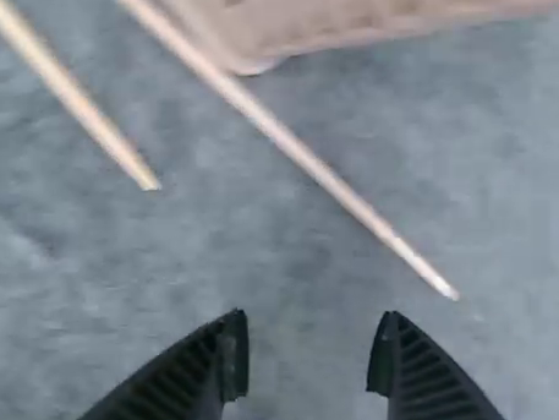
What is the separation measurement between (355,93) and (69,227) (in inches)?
4.78

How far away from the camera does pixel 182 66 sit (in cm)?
18.4

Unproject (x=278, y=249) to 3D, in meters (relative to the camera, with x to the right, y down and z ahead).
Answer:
(0.000, 0.015, 0.211)

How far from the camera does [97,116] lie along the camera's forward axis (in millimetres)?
174

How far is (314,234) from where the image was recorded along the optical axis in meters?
0.220

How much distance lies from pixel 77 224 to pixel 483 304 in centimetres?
21.3

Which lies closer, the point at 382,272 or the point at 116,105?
the point at 116,105

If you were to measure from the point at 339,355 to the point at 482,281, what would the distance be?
0.099 meters

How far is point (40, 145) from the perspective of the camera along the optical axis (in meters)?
0.166

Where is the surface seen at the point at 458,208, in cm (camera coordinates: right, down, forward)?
(8.5, 0.0, 26.7)

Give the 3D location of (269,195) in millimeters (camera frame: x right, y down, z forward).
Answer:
(-4, -5, 206)

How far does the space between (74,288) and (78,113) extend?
0.055 metres

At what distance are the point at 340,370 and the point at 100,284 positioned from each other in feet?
0.365

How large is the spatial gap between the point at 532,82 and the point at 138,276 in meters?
0.229

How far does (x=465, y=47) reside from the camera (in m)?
0.264

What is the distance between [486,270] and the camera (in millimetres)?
288

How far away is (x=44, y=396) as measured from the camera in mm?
177

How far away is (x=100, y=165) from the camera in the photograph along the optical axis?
6.89 inches

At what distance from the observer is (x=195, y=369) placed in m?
0.110

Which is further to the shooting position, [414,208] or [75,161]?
[414,208]
